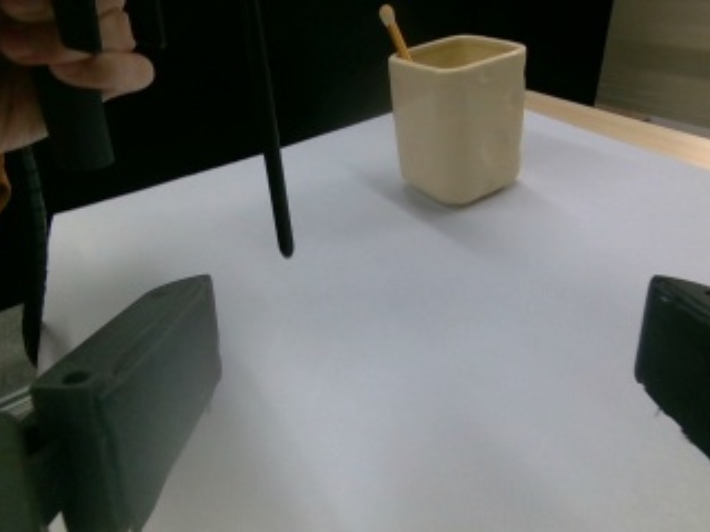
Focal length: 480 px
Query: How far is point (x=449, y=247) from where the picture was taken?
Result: Depth: 34.3 centimeters.
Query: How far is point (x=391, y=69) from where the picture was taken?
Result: Depth: 36.4 centimeters.
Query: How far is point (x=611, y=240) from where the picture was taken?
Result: Depth: 31.7 centimeters.
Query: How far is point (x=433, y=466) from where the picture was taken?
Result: Depth: 21.1 centimeters.
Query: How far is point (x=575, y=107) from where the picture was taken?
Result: Depth: 56.4 centimeters.
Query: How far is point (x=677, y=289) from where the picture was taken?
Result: Depth: 8.1 centimeters.
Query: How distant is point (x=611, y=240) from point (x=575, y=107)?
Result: Somewhere around 31.6 centimeters.
